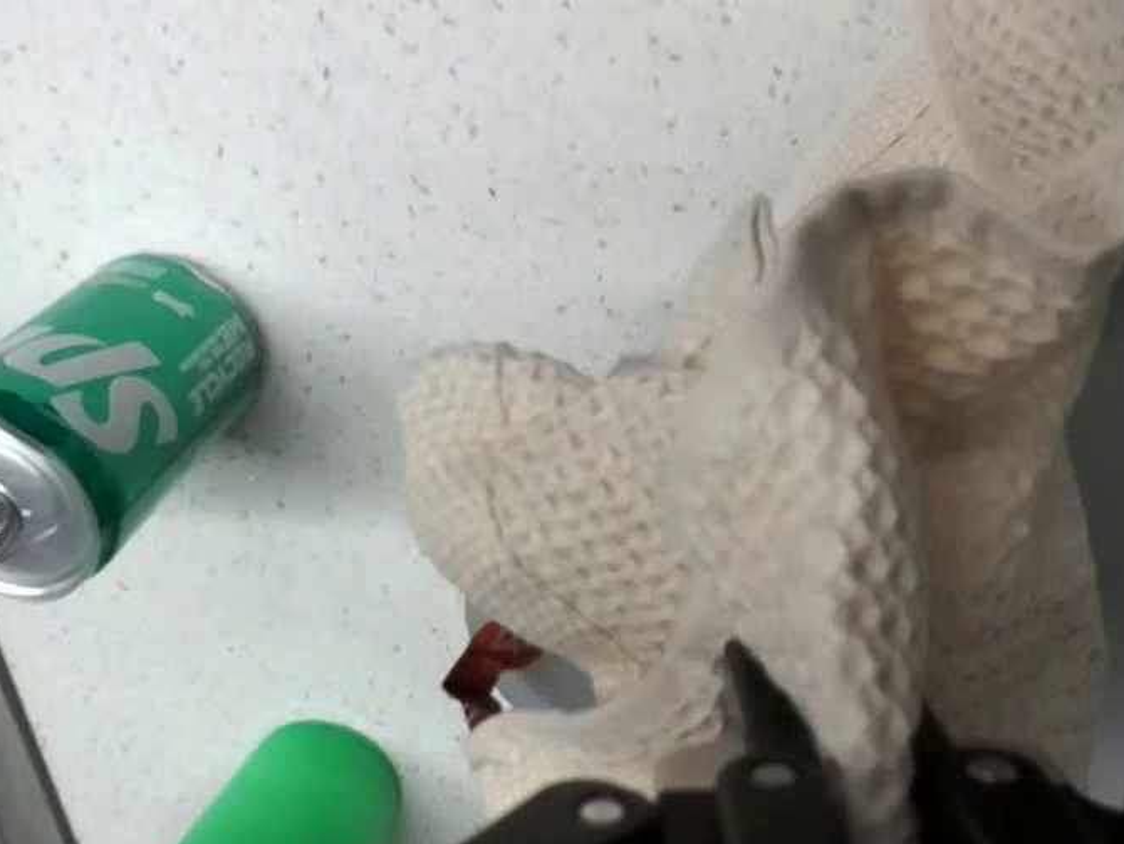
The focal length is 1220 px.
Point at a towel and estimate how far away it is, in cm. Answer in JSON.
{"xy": [792, 492], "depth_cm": 14.1}
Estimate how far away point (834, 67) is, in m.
0.302
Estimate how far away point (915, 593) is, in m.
0.139
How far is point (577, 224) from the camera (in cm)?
33.5
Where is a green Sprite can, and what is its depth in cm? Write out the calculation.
Position in the image: (39, 450)
Opposite edges: (12, 333), (147, 513)
Apparent size = √((147 - 12)² + (513 - 333)²) = 225 px
Physical size ≈ 5.5 cm
Distance = focal length · physical size / apparent size = 1220 · 5.5 / 225 = 29.8 cm
